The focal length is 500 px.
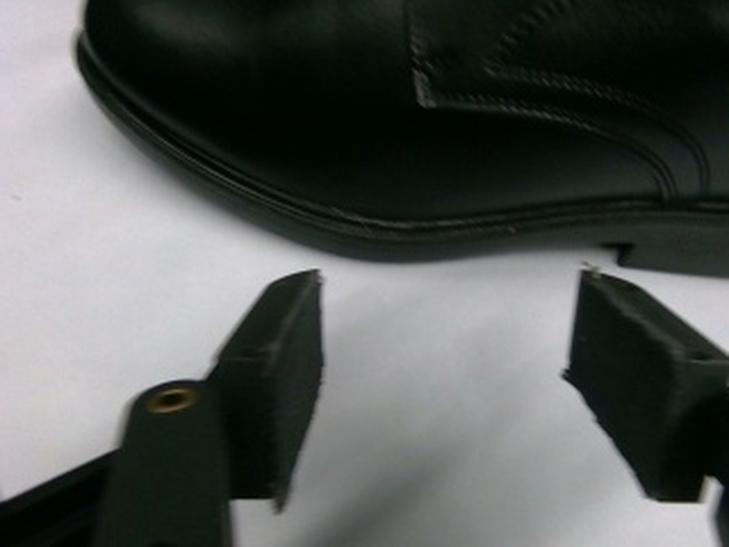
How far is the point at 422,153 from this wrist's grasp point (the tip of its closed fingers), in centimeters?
5.4

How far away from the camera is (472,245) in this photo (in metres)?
0.164

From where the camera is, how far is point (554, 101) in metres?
0.128

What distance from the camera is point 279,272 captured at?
0.595 feet

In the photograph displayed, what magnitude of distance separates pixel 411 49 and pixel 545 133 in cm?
4.3

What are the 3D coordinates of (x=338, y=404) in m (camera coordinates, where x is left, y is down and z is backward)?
(0.008, 0.042, -0.159)

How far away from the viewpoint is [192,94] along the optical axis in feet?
0.517

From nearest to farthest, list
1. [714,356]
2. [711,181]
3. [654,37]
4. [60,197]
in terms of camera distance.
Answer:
1. [714,356]
2. [654,37]
3. [711,181]
4. [60,197]

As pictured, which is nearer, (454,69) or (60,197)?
(454,69)

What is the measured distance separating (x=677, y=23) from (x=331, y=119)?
3.61 inches

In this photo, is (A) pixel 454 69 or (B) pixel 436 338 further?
(B) pixel 436 338

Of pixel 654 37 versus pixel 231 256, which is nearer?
pixel 654 37

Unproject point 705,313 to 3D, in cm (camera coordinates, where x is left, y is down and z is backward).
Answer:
(-12.1, 1.4, -16.5)

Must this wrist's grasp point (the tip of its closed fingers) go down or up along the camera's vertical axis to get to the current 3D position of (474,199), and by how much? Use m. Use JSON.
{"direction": "up", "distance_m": 0.031}

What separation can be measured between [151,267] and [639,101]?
0.166 m

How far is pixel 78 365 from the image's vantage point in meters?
0.169

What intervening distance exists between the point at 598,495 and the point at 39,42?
30.1cm

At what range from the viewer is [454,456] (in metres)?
0.149

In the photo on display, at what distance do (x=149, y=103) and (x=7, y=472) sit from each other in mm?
120

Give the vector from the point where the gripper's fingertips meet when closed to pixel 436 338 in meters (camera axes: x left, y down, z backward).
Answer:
(-0.005, 0.015, -0.055)

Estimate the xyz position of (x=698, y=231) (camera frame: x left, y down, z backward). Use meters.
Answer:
(-0.107, -0.014, -0.149)

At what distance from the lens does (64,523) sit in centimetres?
6.6

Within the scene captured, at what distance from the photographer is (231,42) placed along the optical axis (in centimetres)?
14.8

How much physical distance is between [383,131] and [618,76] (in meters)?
0.064

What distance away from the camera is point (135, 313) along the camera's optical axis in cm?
17.7

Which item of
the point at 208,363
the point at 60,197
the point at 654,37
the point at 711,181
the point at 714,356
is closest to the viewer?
the point at 714,356

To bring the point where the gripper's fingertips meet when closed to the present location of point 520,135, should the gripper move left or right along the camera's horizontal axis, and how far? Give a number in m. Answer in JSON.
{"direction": "right", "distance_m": 0.025}
